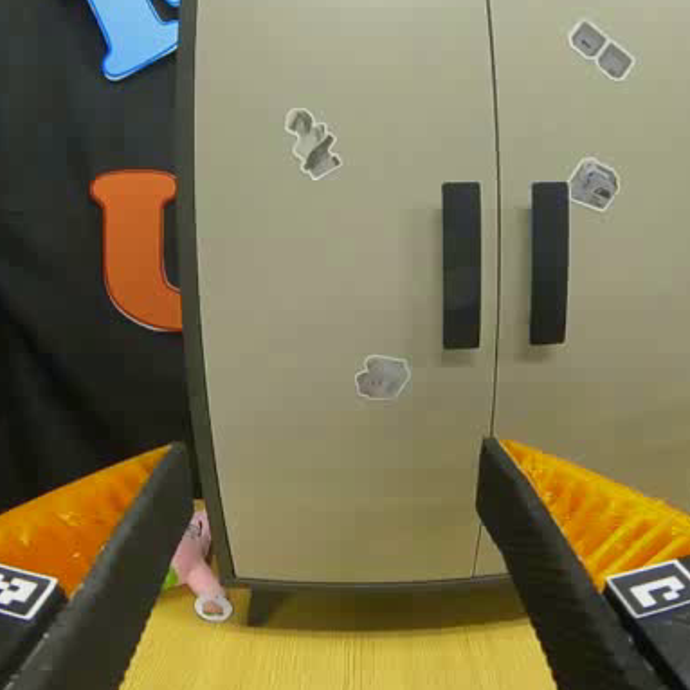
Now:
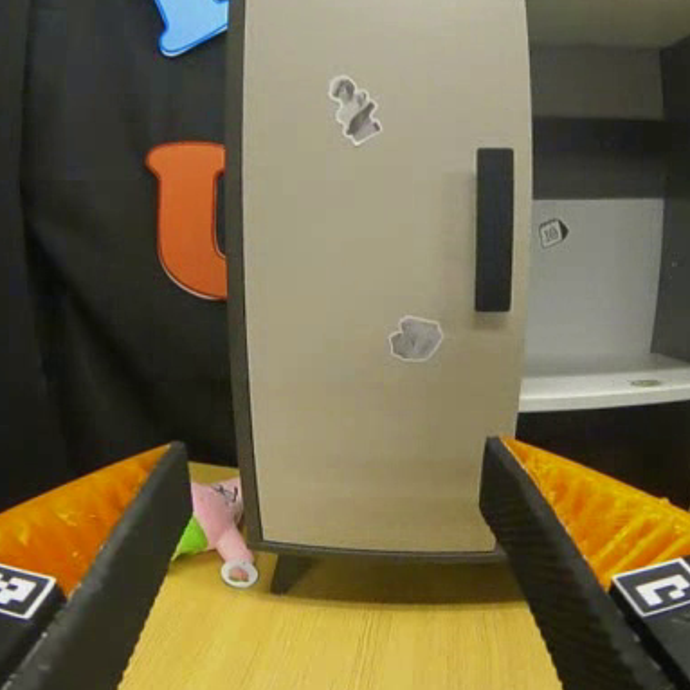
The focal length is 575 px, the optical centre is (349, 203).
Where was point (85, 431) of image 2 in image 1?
[39, 467]
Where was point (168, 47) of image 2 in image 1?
[111, 71]
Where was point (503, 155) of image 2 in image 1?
[469, 190]
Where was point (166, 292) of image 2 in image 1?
[116, 325]
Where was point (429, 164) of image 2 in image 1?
[391, 199]
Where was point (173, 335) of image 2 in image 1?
[126, 369]
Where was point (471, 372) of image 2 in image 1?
[440, 409]
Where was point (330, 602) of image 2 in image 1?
[310, 633]
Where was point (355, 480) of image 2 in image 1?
[326, 518]
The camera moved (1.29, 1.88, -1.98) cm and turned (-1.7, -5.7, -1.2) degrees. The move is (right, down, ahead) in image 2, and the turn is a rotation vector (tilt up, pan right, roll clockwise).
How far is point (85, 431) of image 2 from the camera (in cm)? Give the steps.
In image 1: (39, 467)
Lens distortion: too large to triangulate
Estimated depth ≈ 98.9 cm
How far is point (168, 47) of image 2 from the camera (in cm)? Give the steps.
In image 1: (111, 71)
Lens distortion: too large to triangulate
Estimated depth ≈ 93.6 cm
